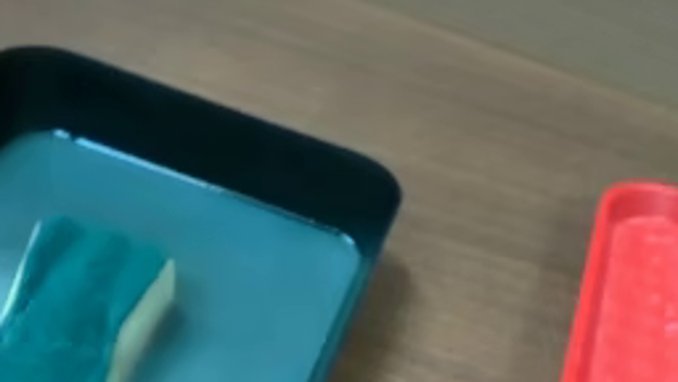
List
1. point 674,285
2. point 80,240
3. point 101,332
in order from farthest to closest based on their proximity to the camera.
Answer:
point 674,285, point 80,240, point 101,332

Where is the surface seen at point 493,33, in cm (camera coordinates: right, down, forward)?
(11.1, -11.1, 60.7)

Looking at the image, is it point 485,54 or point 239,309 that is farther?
point 485,54

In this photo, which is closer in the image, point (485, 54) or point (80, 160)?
point (80, 160)

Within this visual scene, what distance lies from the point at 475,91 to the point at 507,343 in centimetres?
22.6

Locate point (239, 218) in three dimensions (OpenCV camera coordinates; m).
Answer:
(-0.043, 0.013, 0.385)

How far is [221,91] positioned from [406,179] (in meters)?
0.115

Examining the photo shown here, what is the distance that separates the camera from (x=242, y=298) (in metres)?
0.347

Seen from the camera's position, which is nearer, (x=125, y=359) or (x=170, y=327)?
(x=125, y=359)

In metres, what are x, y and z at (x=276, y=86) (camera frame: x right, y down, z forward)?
(-0.034, -0.059, 0.499)

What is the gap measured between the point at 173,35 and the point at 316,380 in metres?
0.287

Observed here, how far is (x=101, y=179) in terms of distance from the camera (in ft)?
1.272

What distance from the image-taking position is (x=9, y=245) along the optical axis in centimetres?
34.5

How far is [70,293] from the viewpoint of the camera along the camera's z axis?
292 millimetres

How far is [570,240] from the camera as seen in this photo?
43.7 cm

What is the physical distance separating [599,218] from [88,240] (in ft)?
0.826

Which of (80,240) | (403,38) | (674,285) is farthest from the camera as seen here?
(403,38)

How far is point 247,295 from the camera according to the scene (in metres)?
0.348

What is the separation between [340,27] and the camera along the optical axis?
0.580 metres

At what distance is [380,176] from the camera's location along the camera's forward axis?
1.216 feet

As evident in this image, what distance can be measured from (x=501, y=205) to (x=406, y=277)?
0.090m

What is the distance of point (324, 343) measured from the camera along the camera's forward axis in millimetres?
334

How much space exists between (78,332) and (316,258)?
0.122m
